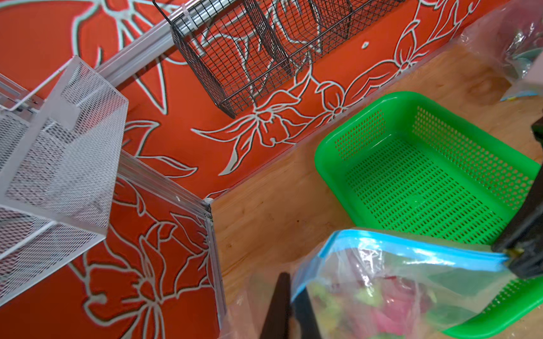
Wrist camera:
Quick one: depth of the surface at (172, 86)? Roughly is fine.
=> I'd estimate 43 centimeters.
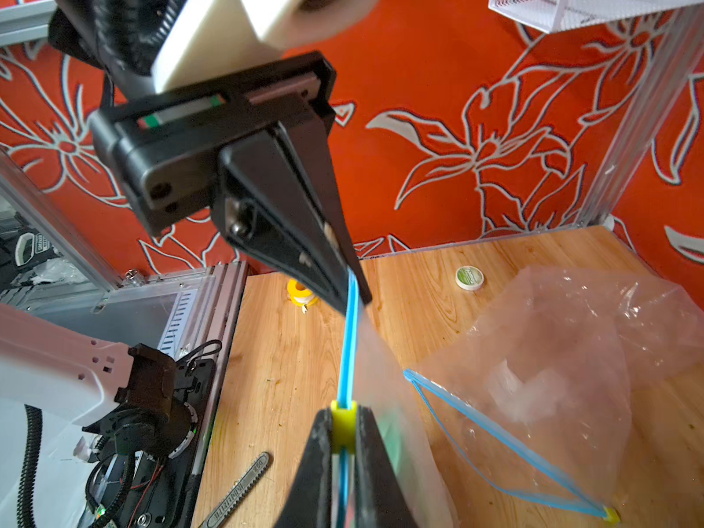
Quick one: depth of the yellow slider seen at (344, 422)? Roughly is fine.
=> I'd estimate 9 centimeters.
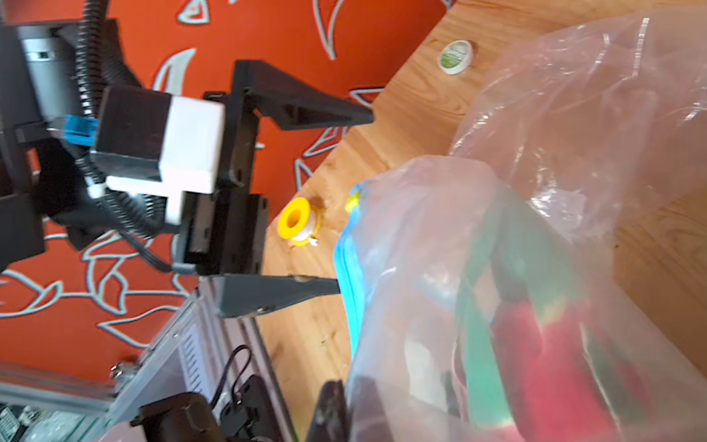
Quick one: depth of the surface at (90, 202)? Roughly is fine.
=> I'd estimate 25 centimeters.
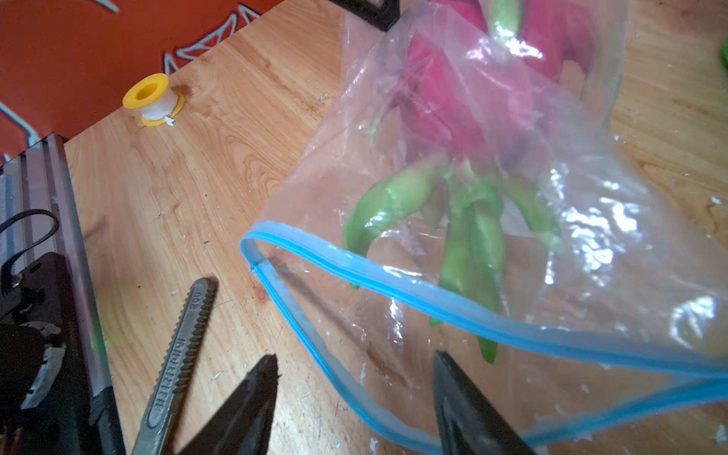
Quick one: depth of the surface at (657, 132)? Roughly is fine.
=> I'd estimate 19 centimeters.
